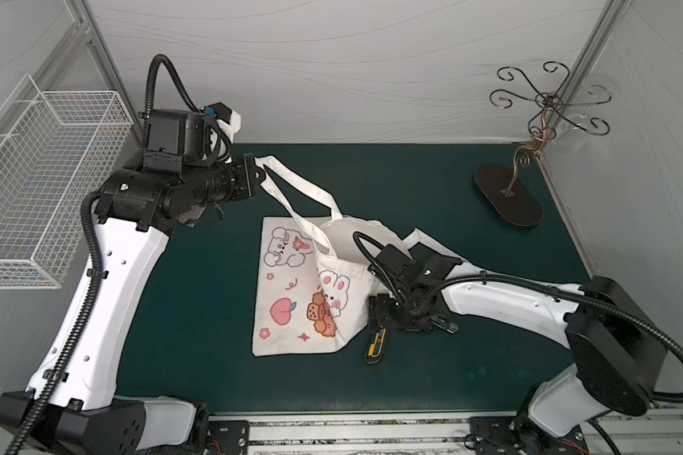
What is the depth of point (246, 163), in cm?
59.8
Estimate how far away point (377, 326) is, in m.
0.767
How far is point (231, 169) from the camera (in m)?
0.607
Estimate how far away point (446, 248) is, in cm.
101.7
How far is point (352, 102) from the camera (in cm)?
120.3
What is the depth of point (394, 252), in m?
0.711
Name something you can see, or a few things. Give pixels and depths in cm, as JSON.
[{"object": "copper jewelry stand black base", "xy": [495, 184], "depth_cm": 111.1}]
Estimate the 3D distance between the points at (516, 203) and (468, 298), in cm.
59.9
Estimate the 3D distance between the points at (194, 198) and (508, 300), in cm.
42.1
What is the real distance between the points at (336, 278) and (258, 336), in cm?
22.0
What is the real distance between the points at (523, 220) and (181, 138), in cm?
87.4
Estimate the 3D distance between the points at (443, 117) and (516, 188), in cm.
28.8
